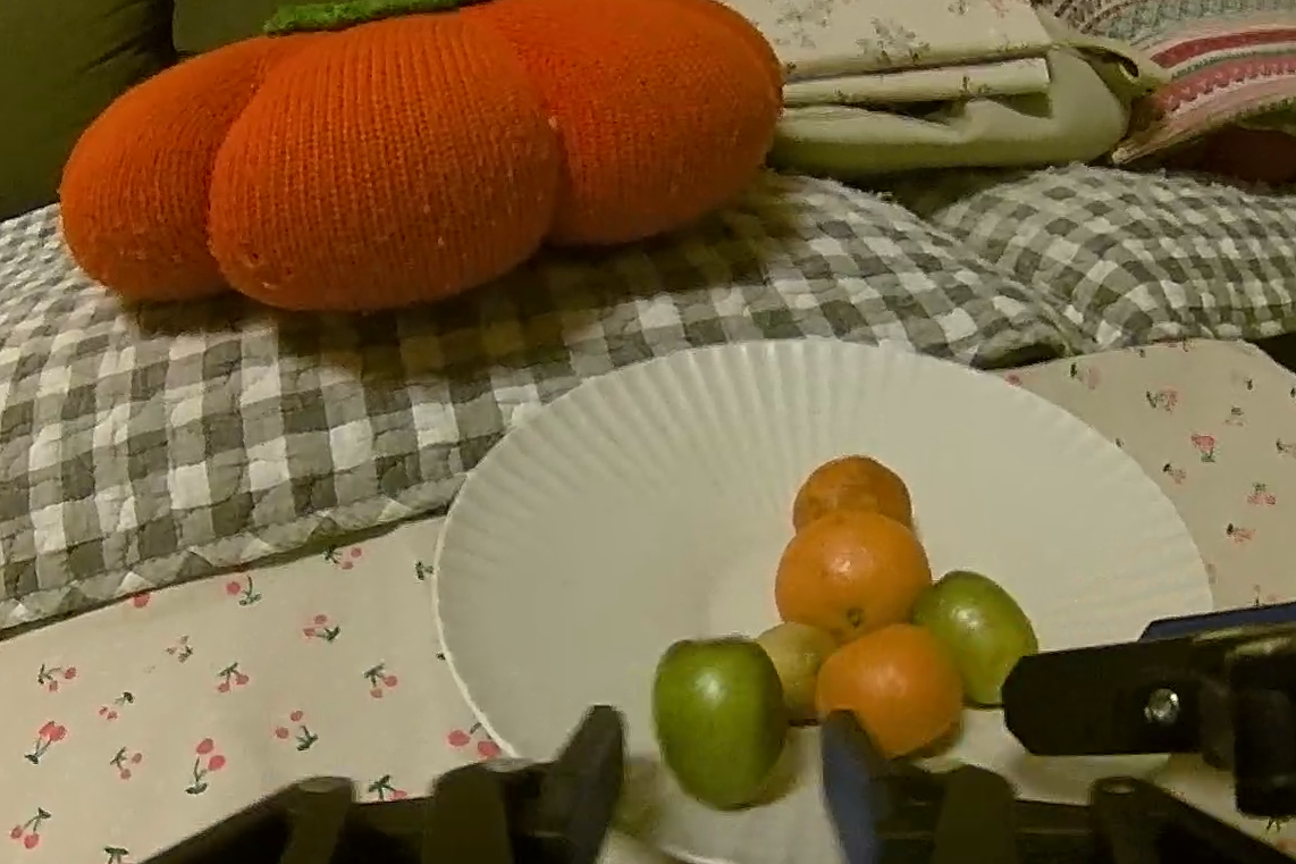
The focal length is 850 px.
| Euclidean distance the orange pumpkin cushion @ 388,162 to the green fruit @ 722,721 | 8 in |
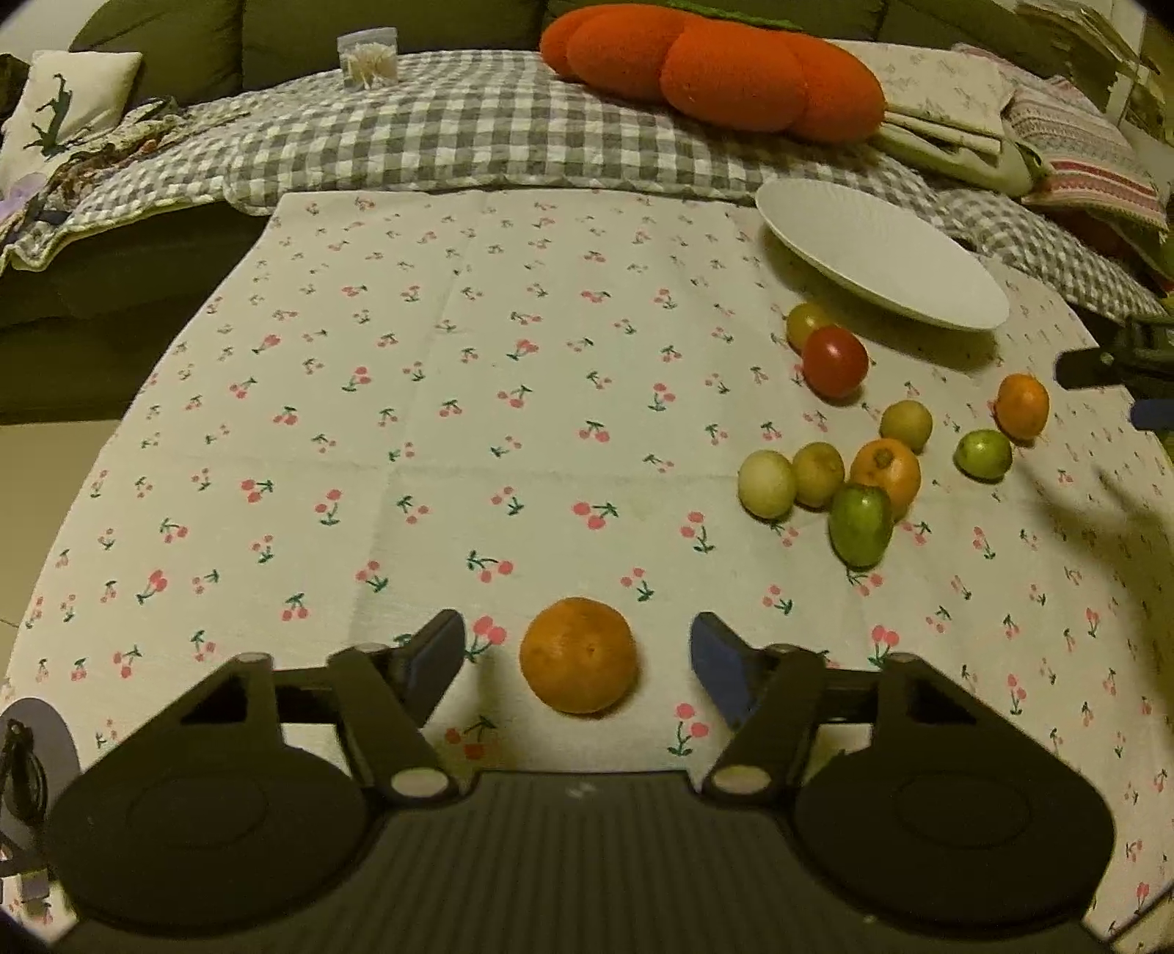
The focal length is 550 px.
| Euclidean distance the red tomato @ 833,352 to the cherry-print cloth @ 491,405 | 7 in |
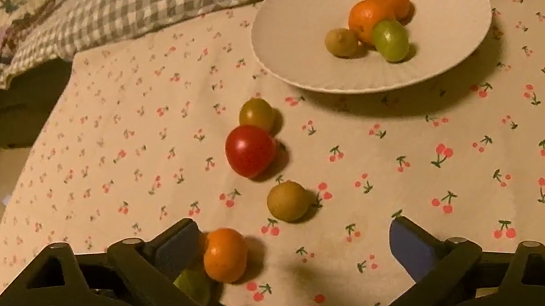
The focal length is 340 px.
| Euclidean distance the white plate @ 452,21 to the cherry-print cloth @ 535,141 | 5 in |
